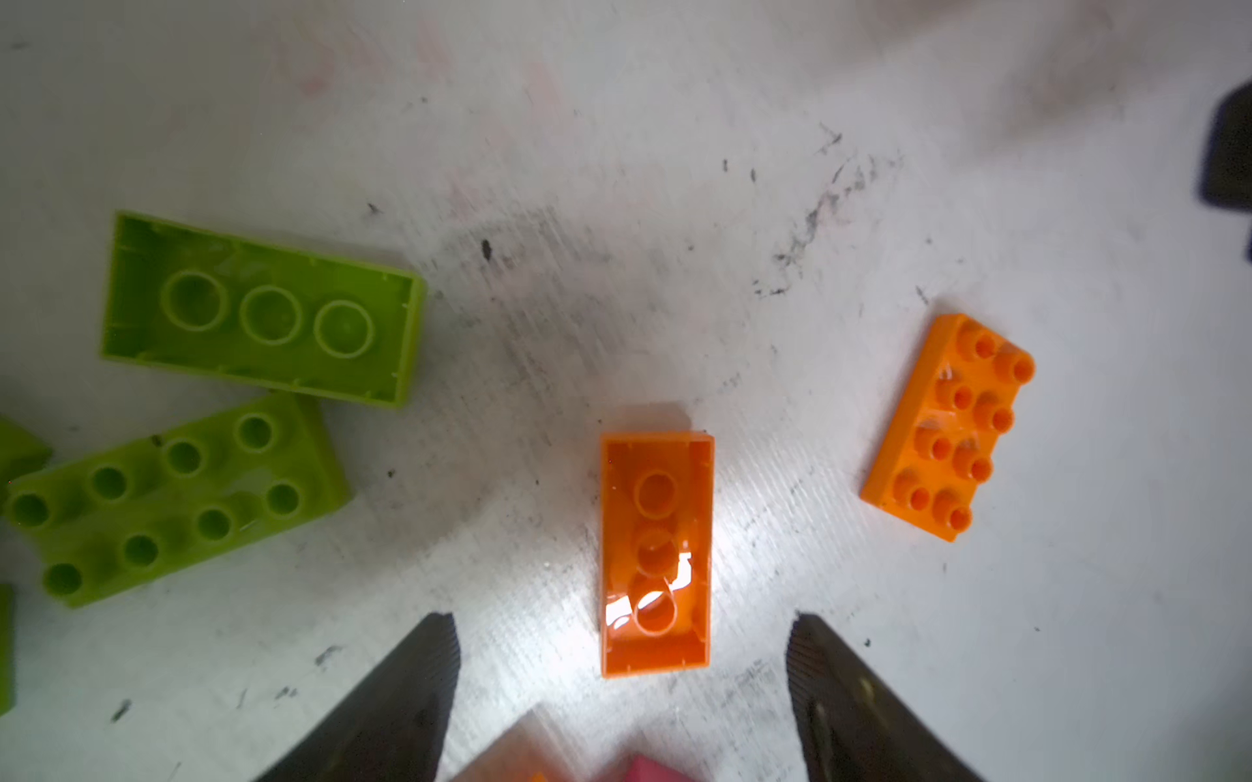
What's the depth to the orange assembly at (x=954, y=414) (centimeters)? ~13.6 cm.
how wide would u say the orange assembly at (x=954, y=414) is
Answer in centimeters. ~3.4 cm.
